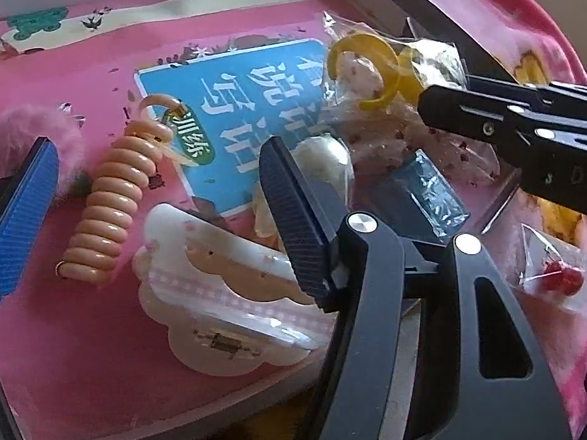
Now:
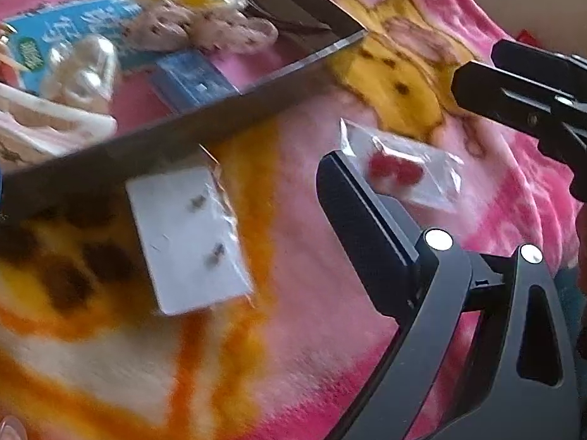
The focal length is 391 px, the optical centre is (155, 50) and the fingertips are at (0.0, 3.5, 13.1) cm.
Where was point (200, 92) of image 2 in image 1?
[449, 231]
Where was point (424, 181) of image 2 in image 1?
[581, 291]
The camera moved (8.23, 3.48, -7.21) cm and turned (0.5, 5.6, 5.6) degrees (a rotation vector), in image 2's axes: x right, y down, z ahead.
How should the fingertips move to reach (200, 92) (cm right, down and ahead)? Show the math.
In image 1: (449, 231)
Lens distortion: too large to triangulate
Estimated depth ≈ 19.4 cm
Right of the camera = (x − centre x) × depth / focal length = (200 − 155) × 19.4 / 391 = 2.2 cm
Down from the camera = (y − centre y) × depth / focal length = (92 − 50) × 19.4 / 391 = 2.1 cm
From the fingertips = (right, down, depth) − fingertips = (2.2, 2.1, 19.4) − (0.0, 3.5, 13.1) = (2.2, -1.4, 6.3) cm
Between the fingers? no
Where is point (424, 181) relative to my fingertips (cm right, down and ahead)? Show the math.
In image 1: (581, 291)
Lens distortion: too large to triangulate
Estimated depth ≈ 17.1 cm
Right of the camera ≈ 15.1 cm
Down from the camera ≈ 7.3 cm
From the fingertips = (right, down, depth) − fingertips = (15.1, 7.3, 17.1) − (0.0, 3.5, 13.1) = (15.1, 3.8, 4.0) cm
Between the fingers? no
